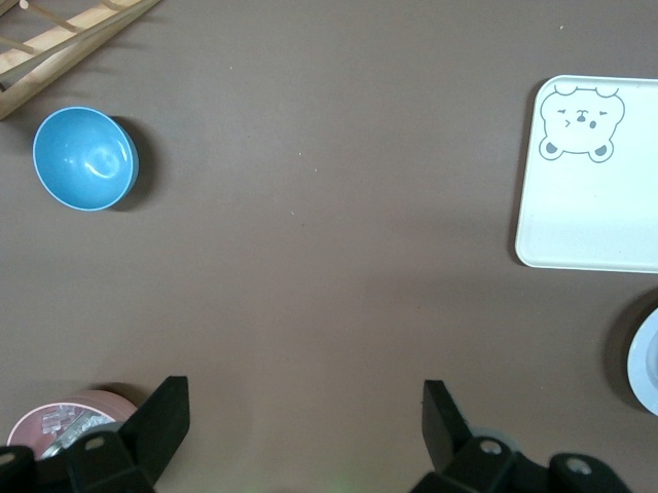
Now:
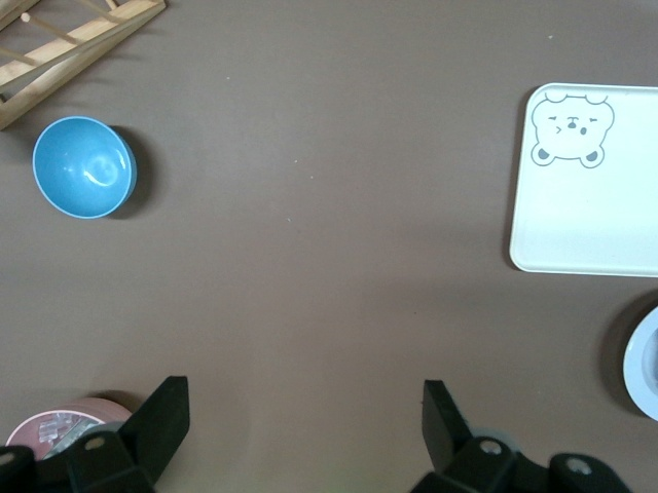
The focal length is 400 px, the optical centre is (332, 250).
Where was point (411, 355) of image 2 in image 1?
[415, 350]
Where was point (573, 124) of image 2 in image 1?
[582, 118]
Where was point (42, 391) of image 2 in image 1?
[45, 383]
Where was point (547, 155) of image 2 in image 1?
[555, 149]
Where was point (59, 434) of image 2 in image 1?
[62, 426]
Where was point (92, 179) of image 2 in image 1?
[93, 170]
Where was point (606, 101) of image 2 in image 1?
[616, 94]
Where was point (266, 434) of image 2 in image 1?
[269, 428]
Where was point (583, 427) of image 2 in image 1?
[586, 423]
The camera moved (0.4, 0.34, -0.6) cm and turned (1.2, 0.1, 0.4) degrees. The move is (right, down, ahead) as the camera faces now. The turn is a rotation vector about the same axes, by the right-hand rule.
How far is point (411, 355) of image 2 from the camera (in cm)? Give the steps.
In image 1: (415, 350)
Lens distortion: small
Corrected for the turn = (415, 350) rotated by (-1.2, -0.1, -0.4) degrees = (415, 358)
Shift in x = 415 - 411 = 4 px, too small to triangulate
Depth: about 62.3 cm
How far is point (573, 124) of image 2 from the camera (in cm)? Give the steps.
In image 1: (582, 118)
Lens distortion: small
Corrected for the turn = (582, 118) rotated by (-1.2, -0.1, -0.4) degrees = (578, 126)
Shift in x = 578 - 573 = 5 px, too small to triangulate
Depth: about 56.1 cm
